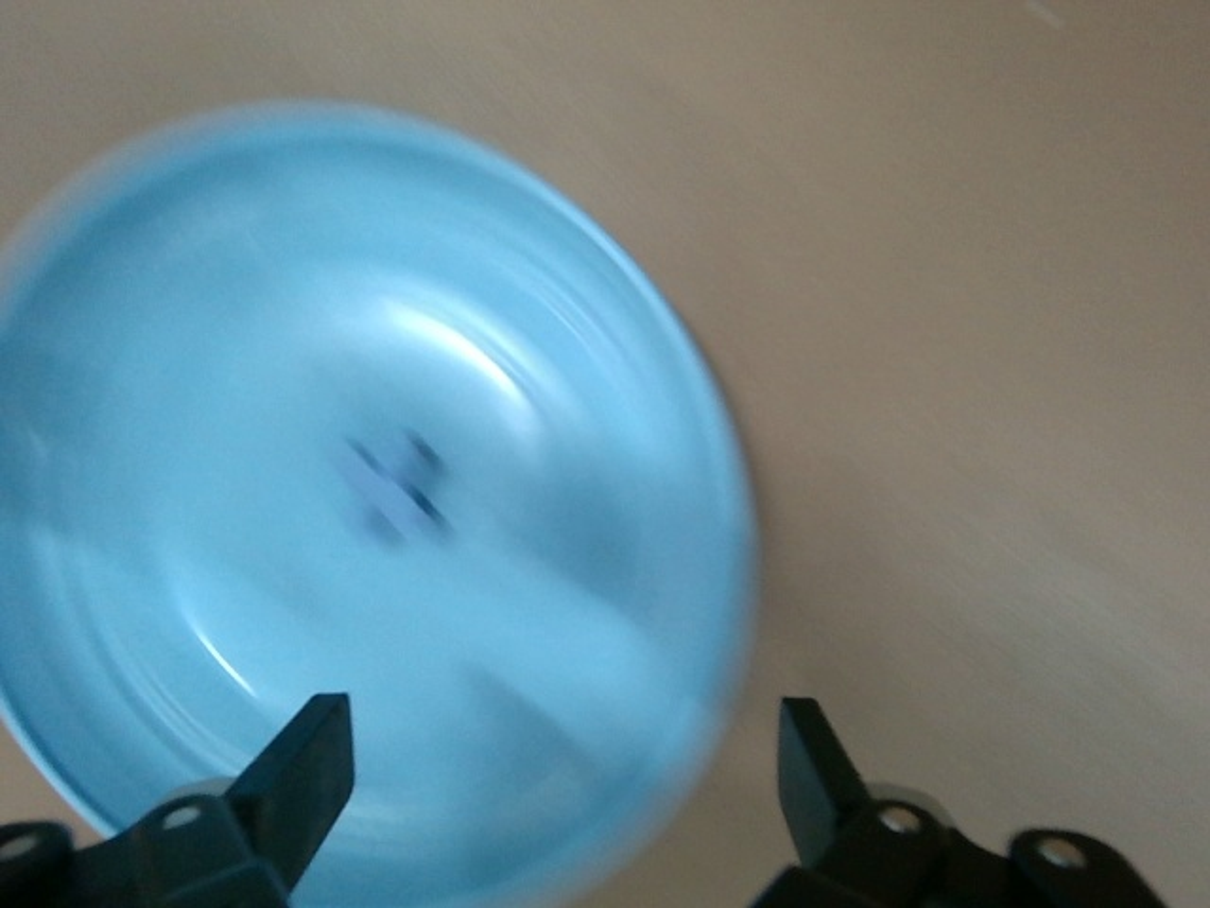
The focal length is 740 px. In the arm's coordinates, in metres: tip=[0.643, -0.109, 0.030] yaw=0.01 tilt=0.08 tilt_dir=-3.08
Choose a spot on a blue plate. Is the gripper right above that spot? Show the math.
Blue plate: pixel (360, 424)
Going straight down, the gripper lands at: (578, 694)
Error right in the image ≈ -0.055 m
Error up in the image ≈ 0.071 m
Image right, in the arm's axes = (cos(yaw), sin(yaw)) = (cos(0.01), sin(0.01)) = (1.000, 0.010)
Image up, in the arm's axes = (-sin(yaw), cos(yaw)) = (-0.010, 1.000)
Move = error right · image right + error up · image up = -0.055 · (1.000, 0.010) + 0.071 · (-0.010, 1.000) = (-0.056, 0.070) m
New position = tip + move = (0.643, -0.109) + (-0.056, 0.070) = (0.587, -0.039) m
Distance to move = √((-0.056)² + 0.070²) = 0.090 m
Lined up (within 0.02 m)? 0.090 ≥ 0.02, so no
